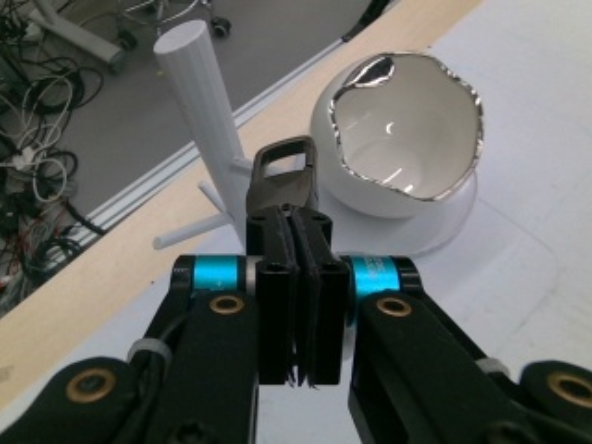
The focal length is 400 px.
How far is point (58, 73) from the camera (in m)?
1.487
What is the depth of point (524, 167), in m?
0.376
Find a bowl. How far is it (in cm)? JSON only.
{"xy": [396, 115], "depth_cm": 36.2}
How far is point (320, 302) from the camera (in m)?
0.078
